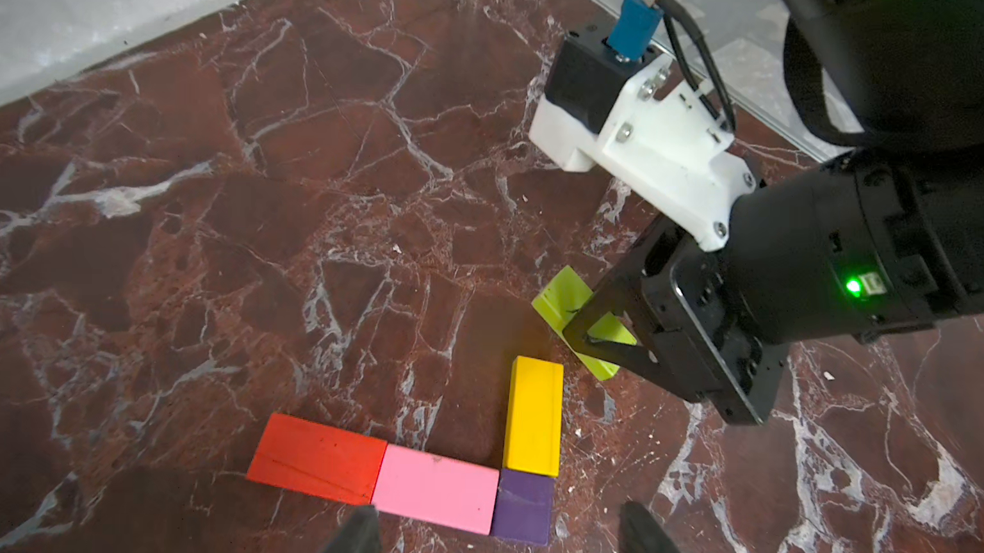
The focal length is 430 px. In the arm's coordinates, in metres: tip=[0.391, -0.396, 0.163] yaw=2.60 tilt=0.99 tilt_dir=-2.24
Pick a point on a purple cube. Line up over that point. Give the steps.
Purple cube: at (524, 508)
Spot straight below the gripper: (446, 532)
Offset right in the picture ~ 0.040 m
Offset up in the picture ~ 0.010 m
Picture right, in the arm's axes = (cos(yaw), sin(yaw)) = (cos(2.60), sin(2.60)) = (-0.857, 0.516)
Picture up, in the arm's axes = (-sin(yaw), cos(yaw)) = (-0.516, -0.857)
Move = offset right * picture right + offset up * picture up = 0.040 * (-0.857, 0.516) + 0.010 * (-0.516, -0.857) = (-0.039, 0.012) m
New position = tip + move = (0.391, -0.396) + (-0.039, 0.012) = (0.352, -0.384) m
Distance to move = sqrt((-0.039)**2 + 0.012**2) = 0.041 m
Lined up before the move (within 0.02 m)? 0.041 >= 0.02, so no
